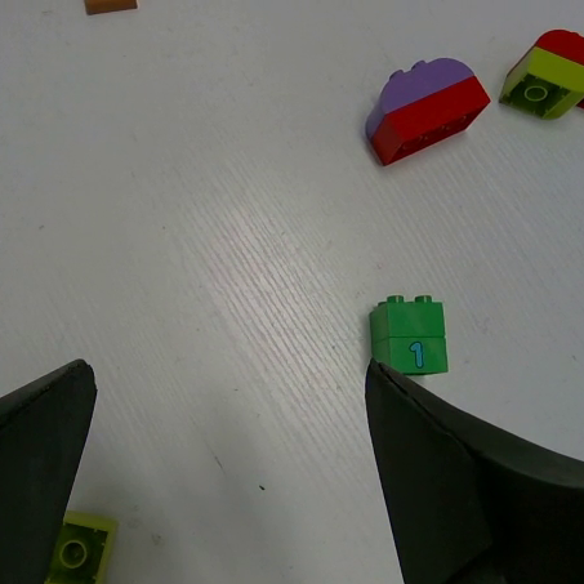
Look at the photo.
1. With left and right reversed by mistake, which of the lime-green block located at (547, 84) or the purple brick located at (426, 77) would be picked as 'the one on the left'?
The lime-green block
2. If the purple brick located at (426, 77) shifted slightly left in the frame, would the horizontal distance between the purple brick located at (426, 77) and the lime-green block located at (547, 84) shrink?
No
